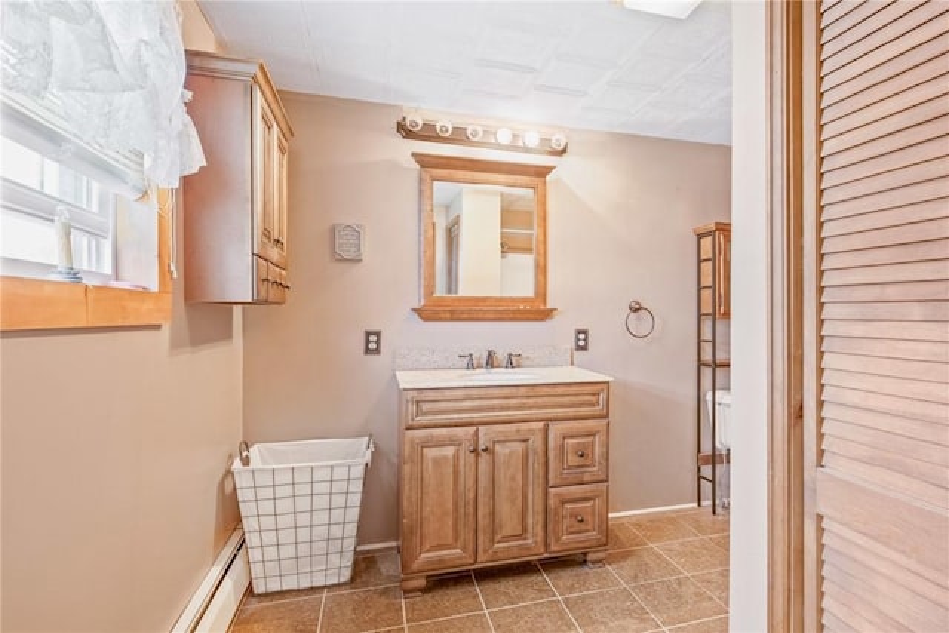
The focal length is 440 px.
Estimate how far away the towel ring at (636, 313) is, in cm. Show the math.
Edge pixels: (637, 300), (638, 339)
Actual span: about 23.1 cm
Apparent span = sqrt((638 - 637)^2 + (339 - 300)^2) = 39 px
Depth = focal length * actual span / apparent span = 440 * 23.1 / 39 = 260.6 cm
